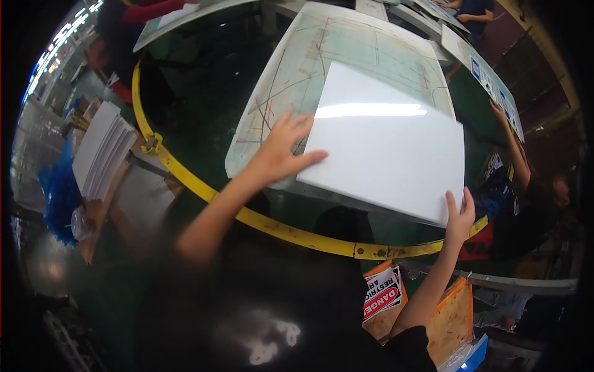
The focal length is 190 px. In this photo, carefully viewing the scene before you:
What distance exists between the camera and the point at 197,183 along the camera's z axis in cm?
47.9

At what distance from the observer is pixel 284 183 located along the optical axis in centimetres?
35.2

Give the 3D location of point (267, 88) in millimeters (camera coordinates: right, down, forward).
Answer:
(-79, -236, 395)

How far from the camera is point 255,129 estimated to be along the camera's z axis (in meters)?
0.37

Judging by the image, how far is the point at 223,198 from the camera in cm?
26.0

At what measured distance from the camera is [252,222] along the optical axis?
0.48 m

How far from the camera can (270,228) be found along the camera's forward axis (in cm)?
47.5

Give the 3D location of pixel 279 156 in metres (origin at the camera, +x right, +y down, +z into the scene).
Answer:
(-0.030, -0.045, 0.257)

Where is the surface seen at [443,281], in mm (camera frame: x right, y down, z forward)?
(276, 177, 258)

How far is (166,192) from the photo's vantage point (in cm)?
97.7

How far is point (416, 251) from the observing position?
18.89 inches

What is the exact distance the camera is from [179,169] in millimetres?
491
